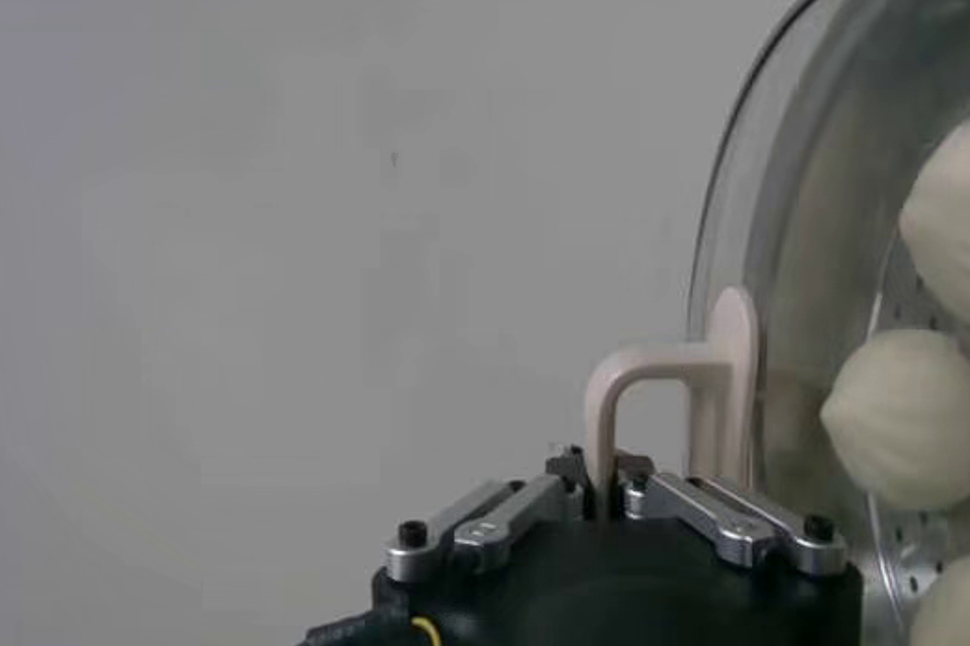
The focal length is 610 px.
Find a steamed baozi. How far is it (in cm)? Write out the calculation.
Location: (903, 416)
Endpoints: (904, 330), (904, 507)
Span in pixels = 507 - 330 = 177 px
Real span ~ 7.4 cm
Distance = focal length * real span / span in pixels = 610 * 7.4 / 177 = 25.5 cm
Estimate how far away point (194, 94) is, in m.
0.48
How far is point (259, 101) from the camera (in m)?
0.48
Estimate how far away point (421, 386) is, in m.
0.50
